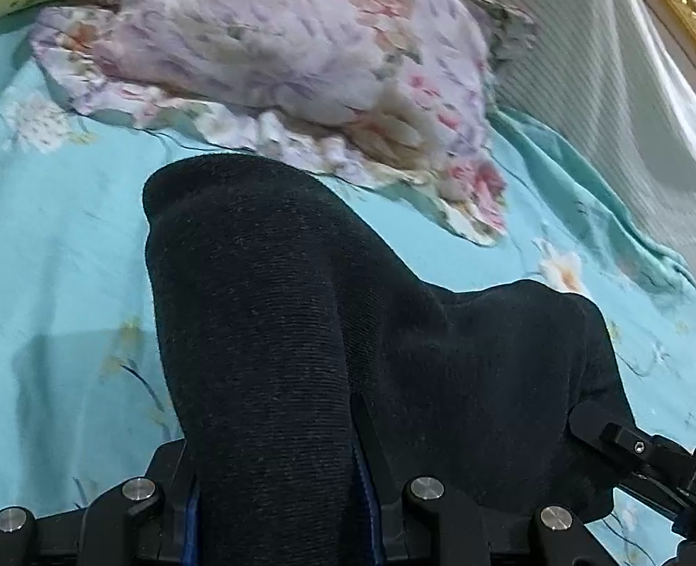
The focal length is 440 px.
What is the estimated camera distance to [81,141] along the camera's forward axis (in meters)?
0.230

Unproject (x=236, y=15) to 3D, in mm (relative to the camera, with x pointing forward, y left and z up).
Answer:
(285, 79, 208)

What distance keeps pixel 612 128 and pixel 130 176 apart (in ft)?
2.077

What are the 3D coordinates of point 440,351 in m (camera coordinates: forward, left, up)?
(0.140, -0.031, -0.022)

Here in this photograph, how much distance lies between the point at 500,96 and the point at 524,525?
1.777ft

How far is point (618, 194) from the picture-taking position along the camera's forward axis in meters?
0.613

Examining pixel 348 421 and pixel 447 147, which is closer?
pixel 348 421

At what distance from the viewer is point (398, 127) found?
0.368m

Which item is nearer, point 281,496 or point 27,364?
point 281,496

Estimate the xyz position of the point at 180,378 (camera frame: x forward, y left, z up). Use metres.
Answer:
(0.086, 0.035, -0.020)

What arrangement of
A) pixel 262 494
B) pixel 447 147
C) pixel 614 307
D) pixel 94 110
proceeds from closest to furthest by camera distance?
pixel 262 494, pixel 94 110, pixel 447 147, pixel 614 307

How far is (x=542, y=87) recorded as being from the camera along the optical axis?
1.611 feet

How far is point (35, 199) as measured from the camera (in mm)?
191

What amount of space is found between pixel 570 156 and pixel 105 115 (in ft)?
1.885

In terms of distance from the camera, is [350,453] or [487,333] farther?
[487,333]

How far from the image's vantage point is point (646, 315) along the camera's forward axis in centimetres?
56.9

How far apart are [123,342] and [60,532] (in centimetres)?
13.6

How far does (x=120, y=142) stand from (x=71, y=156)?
3.6cm

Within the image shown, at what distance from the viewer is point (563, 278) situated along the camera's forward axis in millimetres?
483

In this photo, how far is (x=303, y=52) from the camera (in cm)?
31.1

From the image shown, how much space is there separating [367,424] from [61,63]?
0.307m

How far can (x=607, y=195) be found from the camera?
1.940ft

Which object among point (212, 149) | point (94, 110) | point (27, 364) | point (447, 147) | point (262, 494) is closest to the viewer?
point (262, 494)
